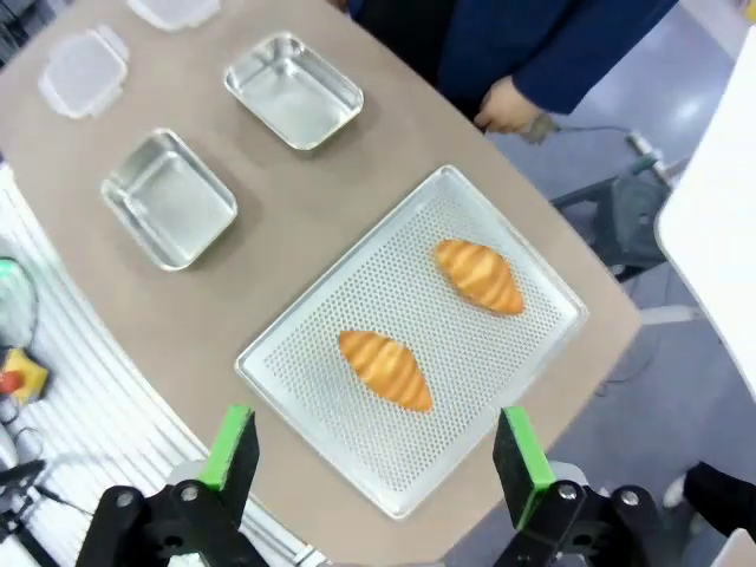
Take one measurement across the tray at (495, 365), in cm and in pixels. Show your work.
Physical size ≈ 41.0 cm
Opposite edges: (313, 446), (522, 237)
Apparent size = √((522 − 313)² + (446 − 237)²) = 296 px
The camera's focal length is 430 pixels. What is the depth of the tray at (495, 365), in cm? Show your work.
Depth = focal length × physical size ÷ apparent size = 430 × 41.0 ÷ 296 = 59.6 cm
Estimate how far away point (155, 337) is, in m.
0.524
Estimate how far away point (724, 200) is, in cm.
67.0
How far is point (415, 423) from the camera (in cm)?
55.0
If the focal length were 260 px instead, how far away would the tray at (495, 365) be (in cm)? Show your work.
Depth = focal length × physical size ÷ apparent size = 260 × 41.0 ÷ 296 = 36.0 cm
